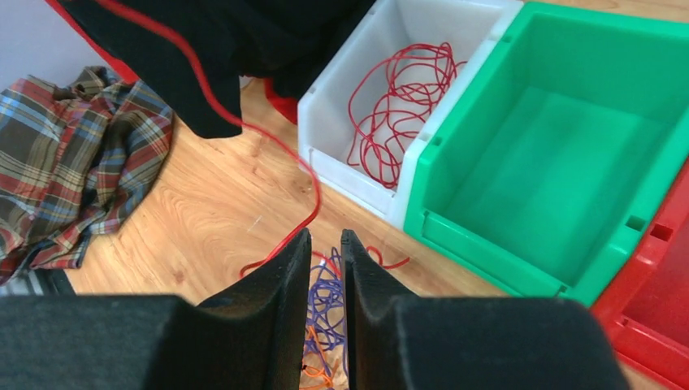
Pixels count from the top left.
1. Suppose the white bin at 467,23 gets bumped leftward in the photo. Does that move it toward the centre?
Yes
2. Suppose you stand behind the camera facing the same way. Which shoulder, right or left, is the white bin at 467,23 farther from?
Left
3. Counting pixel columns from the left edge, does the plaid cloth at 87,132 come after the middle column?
No
